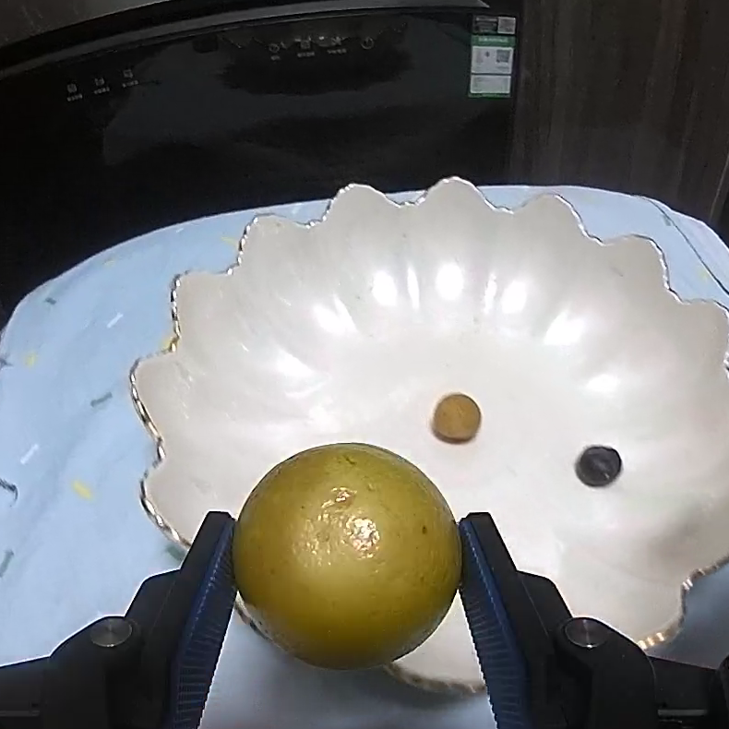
- Is the yellow-green fruit at x=345, y=551 narrow enough to be grasped by fingers that can open only to 19 millimeters? (Y/N)
- N
- As seen in the frame, should the white scalloped bowl at x=345, y=322 be carried up or down to reach the yellow-green fruit at x=345, y=551?
- Down
- The white scalloped bowl at x=345, y=322 is the target. Does the yellow-green fruit at x=345, y=551 need to go farther from the camera or closer to it to reach it? Answer with one word.
- Farther
